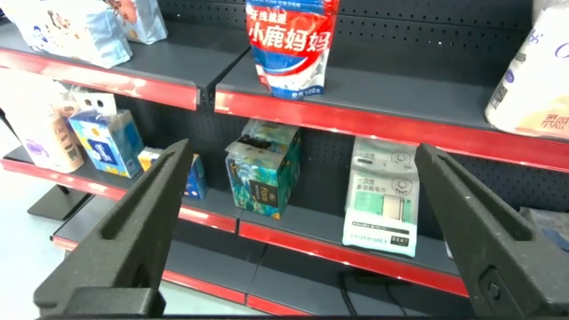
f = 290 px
Give me the direct distance from the surface at [541, 89] to the surface at [198, 21]. I need it in metres. Digits only.
=> 0.702
How far does the camera sit from the surface at [399, 167] in metres? Digits only.
=> 0.735
Camera distance of the surface at [335, 115] in metres? Digits only.
=> 0.469
Check whether the distance from the camera to the surface at [198, 21] is below 1 m.
=> yes
How much more distant than the surface at [541, 89] is the surface at [40, 116] in metres? Digits only.
=> 0.407
camera to the surface at [350, 274] distance pls
I need it in metres. Digits only.
=> 1.002
What's the camera depth reading for the surface at [492, 77] in metres? Digits only.
=> 0.542
